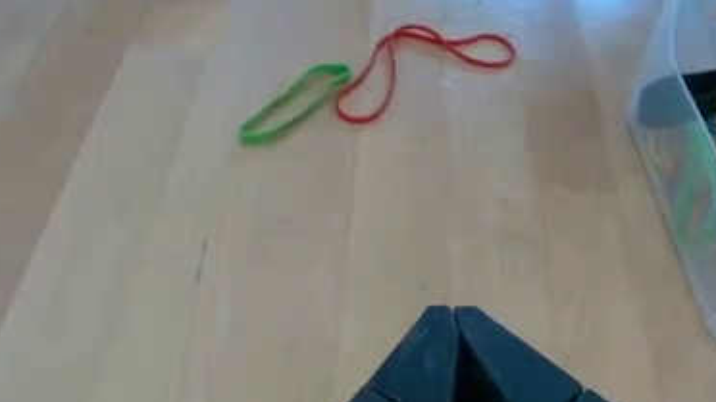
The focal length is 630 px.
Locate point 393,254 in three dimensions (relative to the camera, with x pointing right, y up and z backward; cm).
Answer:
(1.7, -2.6, -29.5)

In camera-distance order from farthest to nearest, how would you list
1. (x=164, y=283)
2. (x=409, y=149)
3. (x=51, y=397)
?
(x=409, y=149)
(x=164, y=283)
(x=51, y=397)

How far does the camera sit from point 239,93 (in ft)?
1.159

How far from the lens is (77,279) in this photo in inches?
10.71

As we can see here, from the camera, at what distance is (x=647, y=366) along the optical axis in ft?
0.881

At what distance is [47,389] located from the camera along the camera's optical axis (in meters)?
0.241

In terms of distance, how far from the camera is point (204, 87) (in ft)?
1.161

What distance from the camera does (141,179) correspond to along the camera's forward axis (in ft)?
1.014

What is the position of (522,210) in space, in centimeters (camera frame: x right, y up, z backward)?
(8.4, -0.5, -31.8)

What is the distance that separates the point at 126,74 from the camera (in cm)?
35.5

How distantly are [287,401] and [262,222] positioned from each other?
8.9cm

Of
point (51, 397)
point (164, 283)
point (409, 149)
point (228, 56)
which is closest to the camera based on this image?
point (51, 397)

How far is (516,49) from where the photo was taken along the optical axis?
1.315 ft

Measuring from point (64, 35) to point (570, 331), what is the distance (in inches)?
12.70

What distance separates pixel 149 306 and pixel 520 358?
0.713 ft

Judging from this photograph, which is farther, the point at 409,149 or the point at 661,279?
the point at 409,149

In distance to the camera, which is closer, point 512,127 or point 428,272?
point 428,272

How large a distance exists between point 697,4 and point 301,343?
306mm

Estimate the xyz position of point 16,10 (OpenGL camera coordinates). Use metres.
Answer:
(-0.204, 0.114, -0.381)

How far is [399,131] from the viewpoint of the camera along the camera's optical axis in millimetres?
346

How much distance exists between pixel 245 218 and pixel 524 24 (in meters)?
0.239

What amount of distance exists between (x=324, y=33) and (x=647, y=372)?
265 millimetres

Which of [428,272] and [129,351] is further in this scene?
[428,272]
